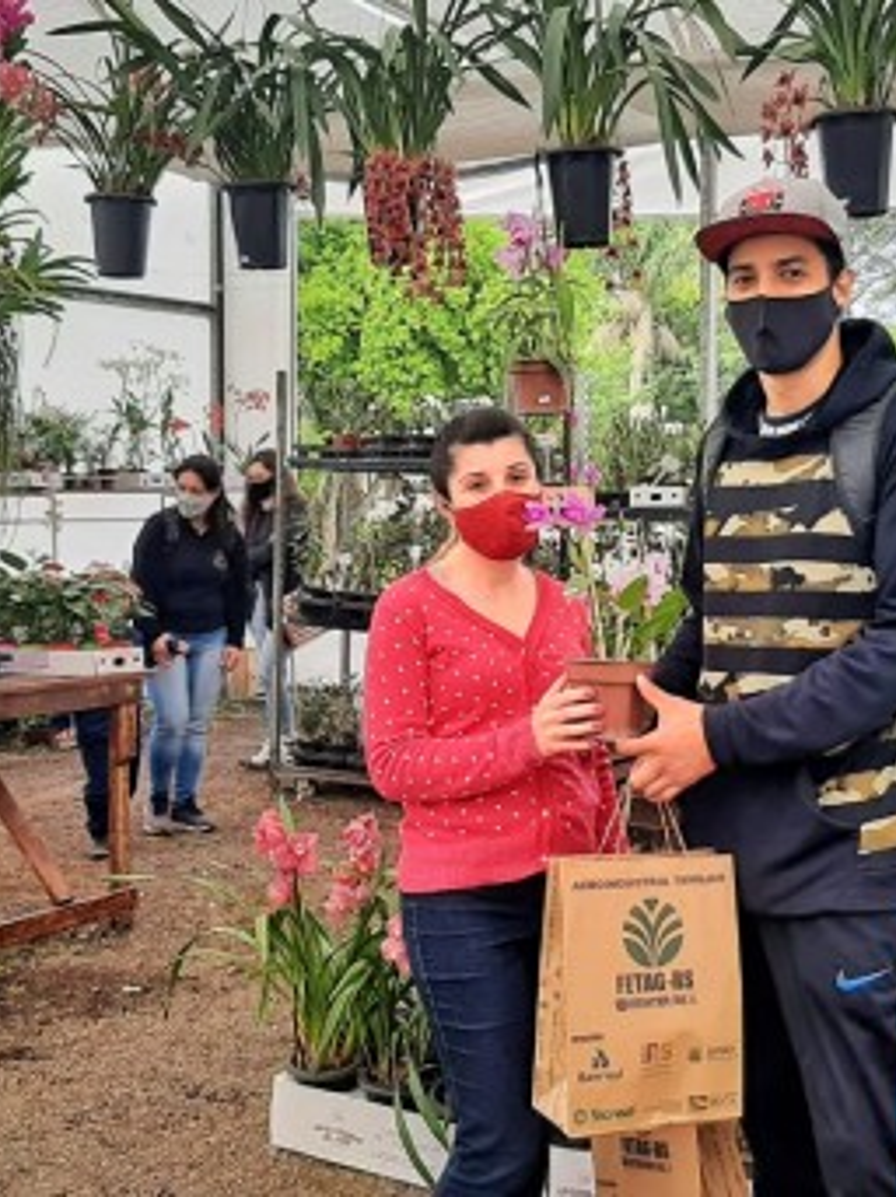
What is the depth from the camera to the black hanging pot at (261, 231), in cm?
460.2
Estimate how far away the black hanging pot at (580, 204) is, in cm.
398.8
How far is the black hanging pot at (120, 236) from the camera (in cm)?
486.3
